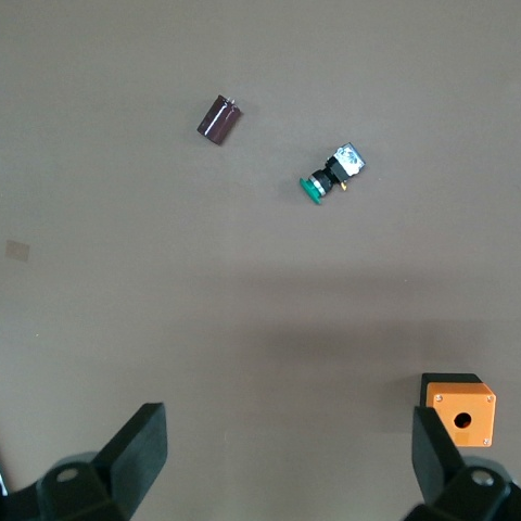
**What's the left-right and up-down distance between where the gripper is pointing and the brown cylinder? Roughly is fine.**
left: 10 centimeters, then up: 19 centimeters

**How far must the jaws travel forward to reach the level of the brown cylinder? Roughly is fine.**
approx. 36 centimeters

